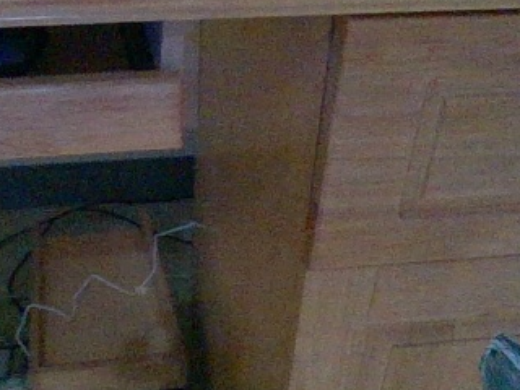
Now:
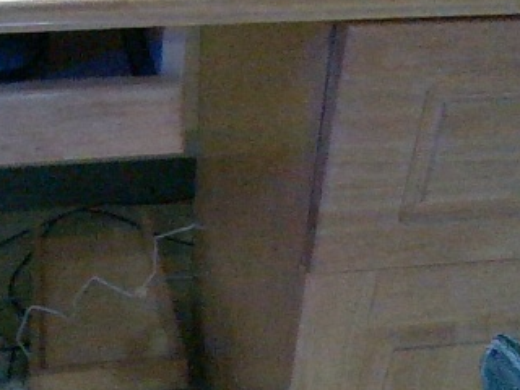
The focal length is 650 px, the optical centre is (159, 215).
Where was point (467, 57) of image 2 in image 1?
[467, 52]
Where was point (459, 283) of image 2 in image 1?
[458, 280]
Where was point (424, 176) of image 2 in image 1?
[424, 172]
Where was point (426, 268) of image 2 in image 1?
[426, 265]
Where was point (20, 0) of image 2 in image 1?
out of view
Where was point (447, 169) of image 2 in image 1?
[447, 165]
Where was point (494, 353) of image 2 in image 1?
on the gripper
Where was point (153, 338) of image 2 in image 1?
[152, 337]
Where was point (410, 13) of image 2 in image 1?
[410, 8]
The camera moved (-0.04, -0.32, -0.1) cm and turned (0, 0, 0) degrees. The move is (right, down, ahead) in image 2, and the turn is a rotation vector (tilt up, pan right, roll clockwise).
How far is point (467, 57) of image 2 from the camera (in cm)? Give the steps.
In image 1: (467, 52)
Lens distortion: small
With the camera's turn undone = (467, 52) rotated by (0, 0, 0) degrees = (467, 52)
Parallax in y = 52 - 57 = -5 px, too small to triangulate
Depth by eye ≈ 41.5 cm
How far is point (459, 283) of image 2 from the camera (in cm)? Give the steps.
In image 1: (458, 280)
Lens distortion: small
With the camera's turn undone = (458, 280) rotated by (0, 0, 0) degrees = (458, 280)
Parallax in y = 280 - 283 = -3 px, too small to triangulate
Depth by eye ≈ 52.6 cm
